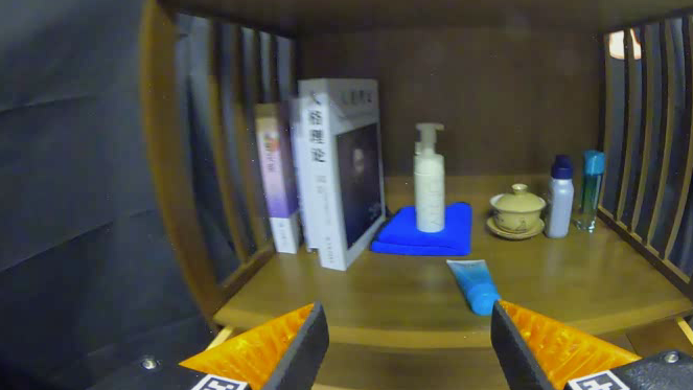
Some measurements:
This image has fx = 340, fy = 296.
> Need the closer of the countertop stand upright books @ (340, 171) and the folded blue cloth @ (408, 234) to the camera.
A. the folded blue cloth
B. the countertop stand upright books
B
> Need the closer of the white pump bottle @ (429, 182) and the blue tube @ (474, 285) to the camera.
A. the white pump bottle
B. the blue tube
B
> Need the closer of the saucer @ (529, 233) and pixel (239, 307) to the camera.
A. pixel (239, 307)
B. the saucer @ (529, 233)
A
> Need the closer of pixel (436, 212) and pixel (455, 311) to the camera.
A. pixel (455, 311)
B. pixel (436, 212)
A
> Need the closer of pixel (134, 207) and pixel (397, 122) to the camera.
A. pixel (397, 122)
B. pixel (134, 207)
A
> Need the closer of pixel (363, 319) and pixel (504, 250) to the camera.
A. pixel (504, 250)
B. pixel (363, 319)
B
